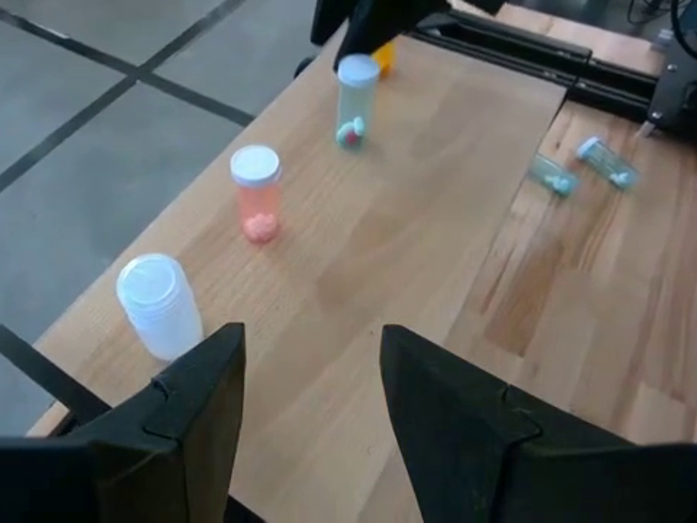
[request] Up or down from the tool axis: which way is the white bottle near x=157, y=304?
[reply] Move the gripper down.
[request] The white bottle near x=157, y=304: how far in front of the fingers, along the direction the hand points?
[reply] 10.1 cm more.
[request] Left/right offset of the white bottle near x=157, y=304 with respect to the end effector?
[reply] Close to 6.6 cm to the left.
